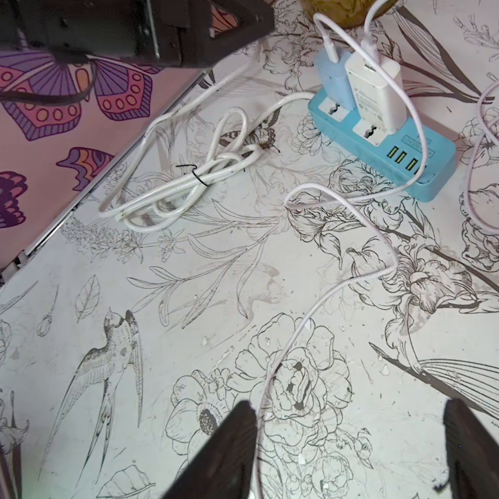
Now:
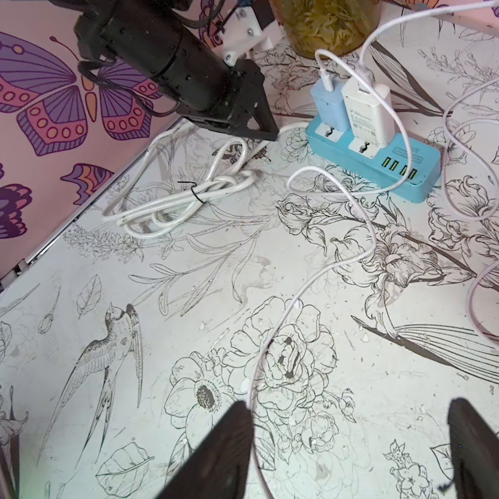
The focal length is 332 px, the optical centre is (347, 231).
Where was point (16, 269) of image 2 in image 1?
[17, 261]
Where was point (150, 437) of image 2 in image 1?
[152, 461]
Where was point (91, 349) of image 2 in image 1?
[91, 358]
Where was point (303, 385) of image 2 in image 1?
[314, 419]
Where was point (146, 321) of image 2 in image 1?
[145, 331]
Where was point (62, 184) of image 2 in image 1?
[58, 170]
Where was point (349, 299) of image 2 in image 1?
[367, 322]
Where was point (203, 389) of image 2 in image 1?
[205, 413]
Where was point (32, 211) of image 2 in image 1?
[29, 198]
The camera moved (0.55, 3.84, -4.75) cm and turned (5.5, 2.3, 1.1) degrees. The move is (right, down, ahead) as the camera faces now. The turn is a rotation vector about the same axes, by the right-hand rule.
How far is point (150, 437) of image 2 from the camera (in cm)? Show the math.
In image 1: (152, 461)
Lens distortion: small, but non-square pixels can throw off triangulation
Estimated depth ≈ 31.3 cm
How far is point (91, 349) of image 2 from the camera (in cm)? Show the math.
In image 1: (91, 358)
Lens distortion: small, but non-square pixels can throw off triangulation
Estimated depth ≈ 36.9 cm
